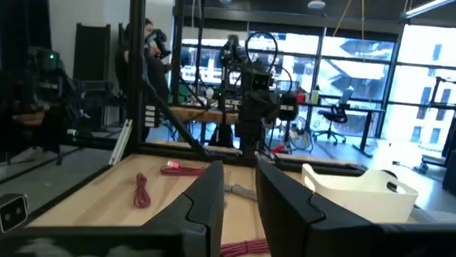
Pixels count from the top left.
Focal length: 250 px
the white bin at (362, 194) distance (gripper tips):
441 mm.
